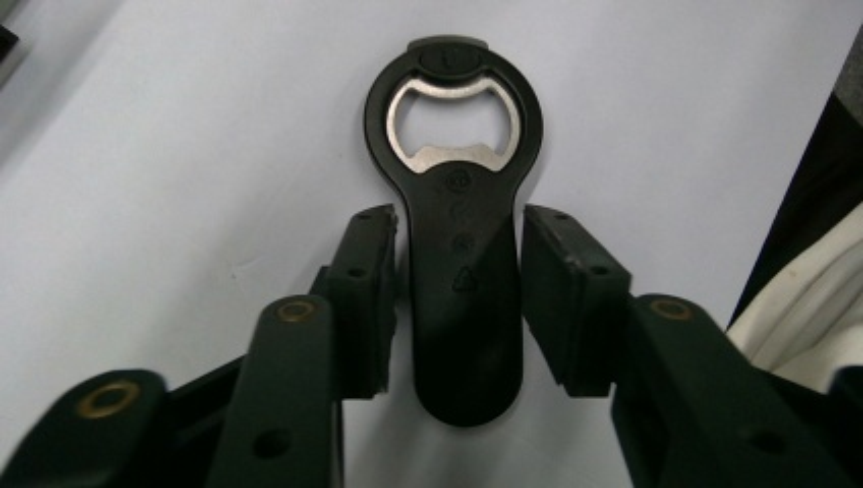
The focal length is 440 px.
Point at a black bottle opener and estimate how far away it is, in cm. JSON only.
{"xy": [456, 184], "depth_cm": 10.0}
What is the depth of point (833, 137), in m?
0.216
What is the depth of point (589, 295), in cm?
7.3
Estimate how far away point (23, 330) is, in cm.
10.7
